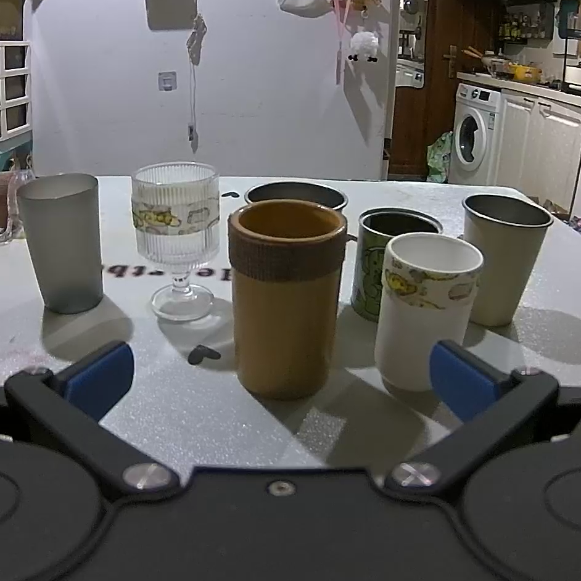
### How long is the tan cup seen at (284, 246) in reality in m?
0.135 m

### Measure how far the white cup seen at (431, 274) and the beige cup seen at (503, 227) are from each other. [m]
0.121 m

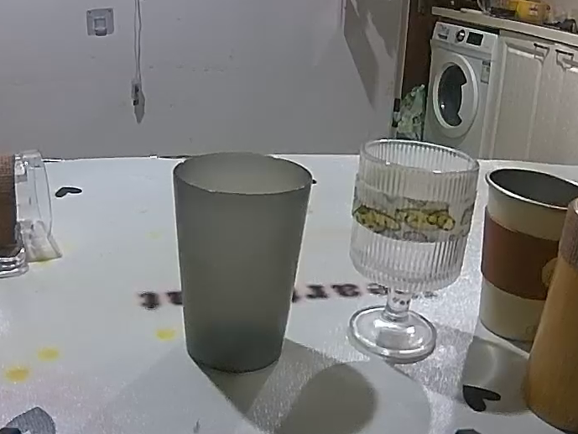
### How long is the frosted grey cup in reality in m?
0.130 m

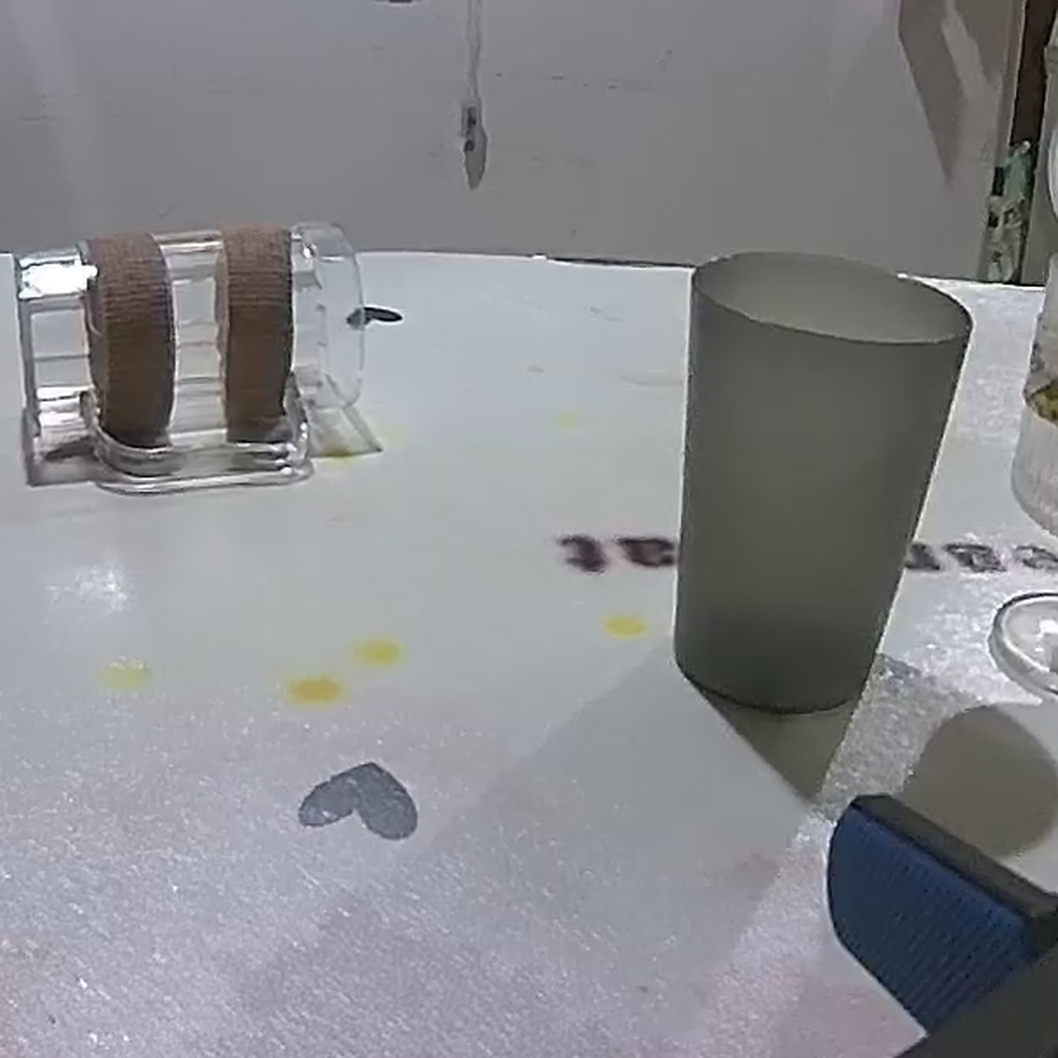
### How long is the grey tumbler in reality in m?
0.129 m

